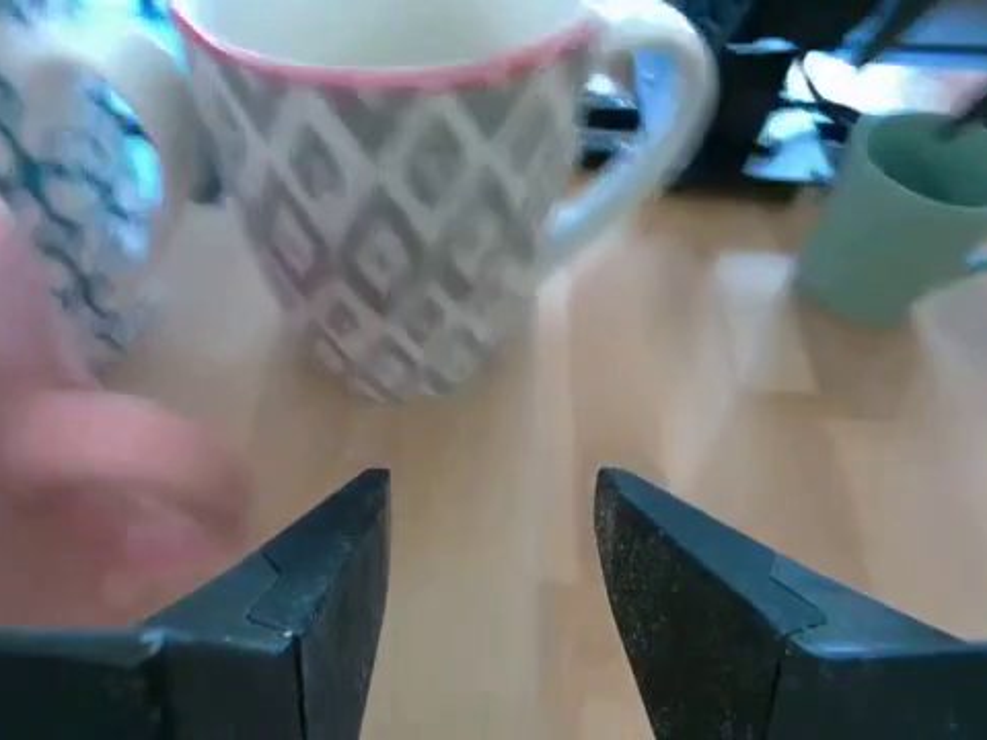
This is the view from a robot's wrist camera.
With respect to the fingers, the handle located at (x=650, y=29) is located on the right.
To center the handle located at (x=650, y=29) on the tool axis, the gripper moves 3.3 cm to the right and 7.5 cm up.
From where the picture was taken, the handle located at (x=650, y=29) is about 13.1 cm away.
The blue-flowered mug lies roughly 12.2 cm from the fingertips.
